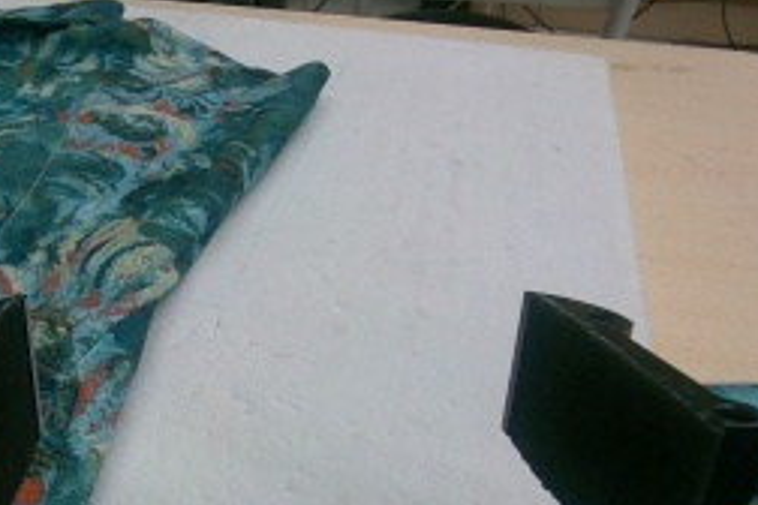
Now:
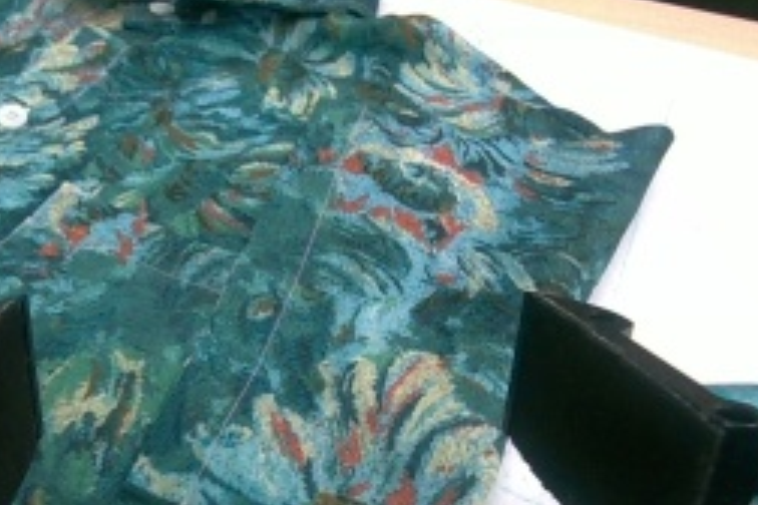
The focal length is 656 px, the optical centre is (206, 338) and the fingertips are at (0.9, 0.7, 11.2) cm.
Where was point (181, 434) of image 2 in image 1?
out of view
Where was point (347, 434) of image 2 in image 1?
[50, 272]
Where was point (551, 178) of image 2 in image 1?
[239, 106]
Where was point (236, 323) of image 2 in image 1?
out of view
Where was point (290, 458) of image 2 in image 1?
[1, 293]
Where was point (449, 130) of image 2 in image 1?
[168, 92]
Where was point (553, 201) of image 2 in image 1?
[237, 118]
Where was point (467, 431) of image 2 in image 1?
[142, 249]
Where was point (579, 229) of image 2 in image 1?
[247, 127]
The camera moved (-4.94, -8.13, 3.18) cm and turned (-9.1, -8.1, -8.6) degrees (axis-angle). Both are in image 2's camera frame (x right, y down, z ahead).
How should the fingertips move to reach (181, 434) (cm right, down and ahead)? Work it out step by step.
In image 1: out of view, so can't triangulate
Depth by eye: about 17.3 cm
Right of the camera = (x - centre x) * depth / focal length = (181 - 206) * 17.3 / 656 = -0.7 cm
Down from the camera = (y - centre y) * depth / focal length = (434 - 338) * 17.3 / 656 = 2.5 cm
Offset = (right, down, depth) - fingertips = (-0.7, 2.5, 17.3) - (0.9, 0.7, 11.2) = (-1.6, 1.8, 6.1) cm
Between the fingers? no
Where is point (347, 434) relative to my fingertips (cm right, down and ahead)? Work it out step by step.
In image 1: (50, 272)
Lens distortion: small
Without the rotation = (50, 272) rotated by (9.1, 8.1, 8.6) degrees = (161, 151)
Disparity in y = 151 - 434 = -283 px
Pixels from centre = 151 - 338 = -187 px
Depth = (focal length * move down - pixels from centre * move ahead) / disparity = (656 * (-8.13) - (-187) * 3.18) / (-283) = (-5333.28 - (-594.66)) / (-283) = -4738.62 / (-283) = 16.7 cm
Right of the camera = (x - centre x) * depth / focal length = (347 - 206) * 16.7 / 656 = 3.6 cm
Down from the camera = (y - centre y) * depth / focal length = (434 - 338) * 16.7 / 656 = 2.4 cm
Offset = (right, down, depth) - fingertips = (3.6, 2.4, 16.7) - (0.9, 0.7, 11.2) = (2.7, 1.7, 5.5) cm
Between the fingers? no
